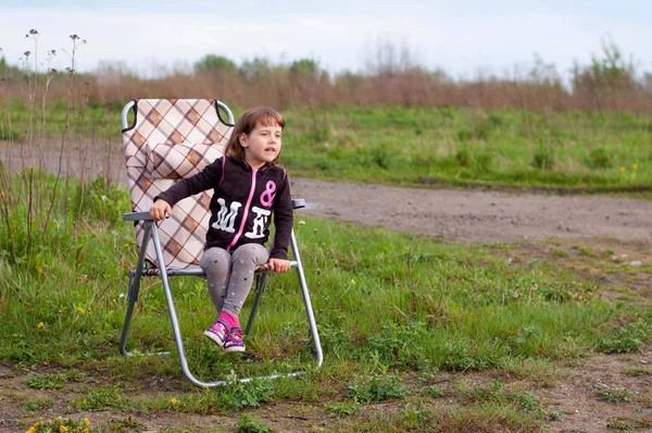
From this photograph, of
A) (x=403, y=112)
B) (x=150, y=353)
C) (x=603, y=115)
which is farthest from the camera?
(x=403, y=112)

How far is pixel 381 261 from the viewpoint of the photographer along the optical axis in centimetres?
711

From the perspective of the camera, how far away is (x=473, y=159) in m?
13.1

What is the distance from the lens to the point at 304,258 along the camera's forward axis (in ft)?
22.8

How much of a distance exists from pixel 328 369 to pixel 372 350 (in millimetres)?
417

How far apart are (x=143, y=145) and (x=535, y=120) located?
12763 millimetres

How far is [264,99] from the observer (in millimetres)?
18766

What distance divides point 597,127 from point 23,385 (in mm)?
13613

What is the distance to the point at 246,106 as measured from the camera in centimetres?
1902

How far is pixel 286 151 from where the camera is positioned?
14305 millimetres

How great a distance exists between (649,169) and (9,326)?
389 inches

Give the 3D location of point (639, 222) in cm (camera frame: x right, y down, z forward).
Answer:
(314, 6, 987)

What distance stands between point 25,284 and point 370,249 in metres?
2.73

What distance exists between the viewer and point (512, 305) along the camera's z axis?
20.1 feet

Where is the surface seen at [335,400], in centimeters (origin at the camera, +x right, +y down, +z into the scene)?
(4, 83, 446)

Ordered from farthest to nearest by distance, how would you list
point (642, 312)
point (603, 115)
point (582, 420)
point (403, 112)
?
point (403, 112), point (603, 115), point (642, 312), point (582, 420)

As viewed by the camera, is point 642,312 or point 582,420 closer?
point 582,420

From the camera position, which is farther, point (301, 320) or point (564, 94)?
point (564, 94)

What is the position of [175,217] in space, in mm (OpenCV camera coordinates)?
(-848, 3, 5555)

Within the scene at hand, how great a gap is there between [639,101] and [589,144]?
9.59 ft

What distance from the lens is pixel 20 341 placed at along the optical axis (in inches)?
208

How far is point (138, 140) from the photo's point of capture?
5.50 m

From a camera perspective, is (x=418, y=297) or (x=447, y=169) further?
(x=447, y=169)
